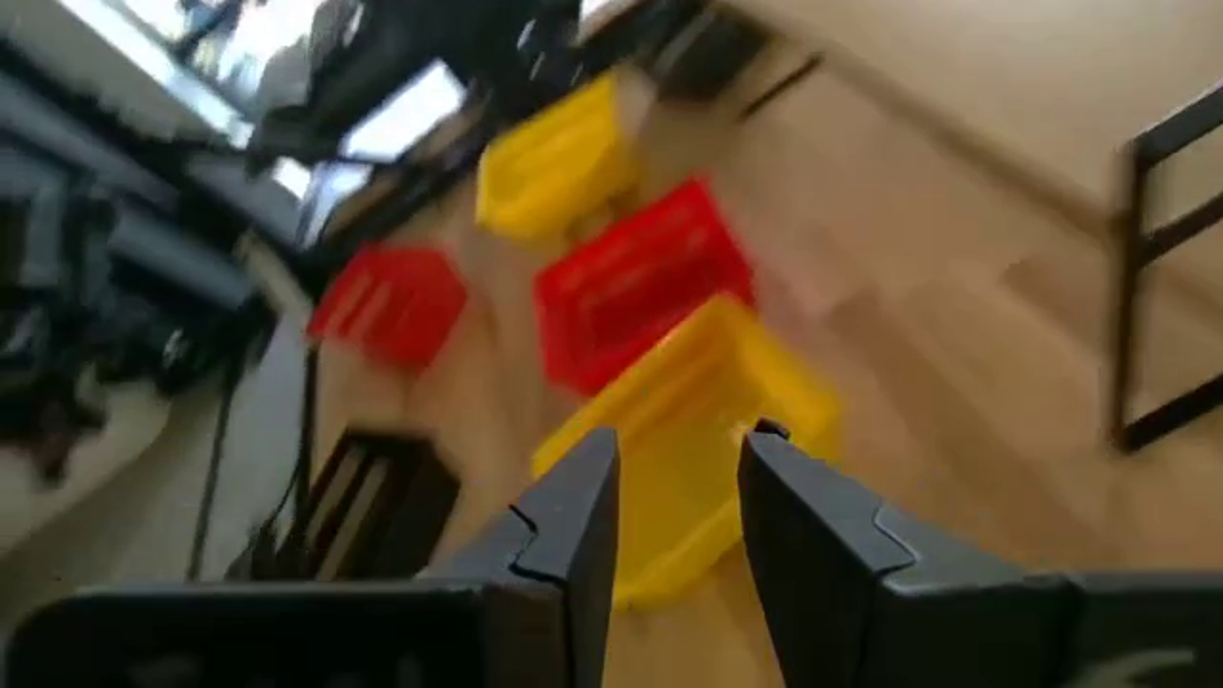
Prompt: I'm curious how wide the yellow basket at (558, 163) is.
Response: 15.3 centimeters.

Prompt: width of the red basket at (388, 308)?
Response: 10.5 centimeters.

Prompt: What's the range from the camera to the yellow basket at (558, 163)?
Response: 60.3 centimeters.

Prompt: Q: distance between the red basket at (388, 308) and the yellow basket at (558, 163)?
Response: 21.6 centimeters.

